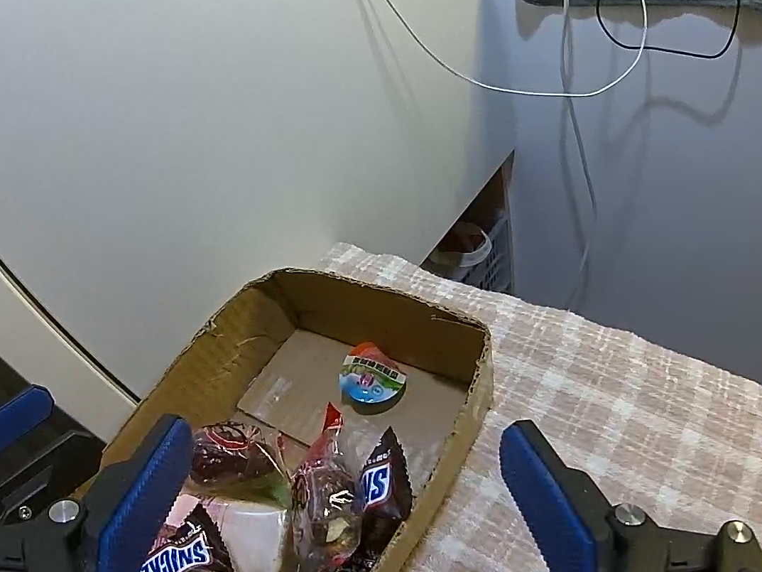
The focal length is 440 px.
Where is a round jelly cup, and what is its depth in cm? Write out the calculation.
Pixel: (371, 382)
Edge pixels: (344, 360), (395, 404)
Apparent size = √((395 − 344)² + (404 − 360)²) = 67 px
True size ≈ 4.2 cm
Distance from the camera = focal length × true size / apparent size = 440 × 4.2 / 67 = 27.6 cm
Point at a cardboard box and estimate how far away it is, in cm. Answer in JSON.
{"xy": [472, 403], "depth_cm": 19.6}
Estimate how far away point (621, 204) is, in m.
0.571
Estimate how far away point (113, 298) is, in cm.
26.7
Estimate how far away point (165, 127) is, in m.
0.256
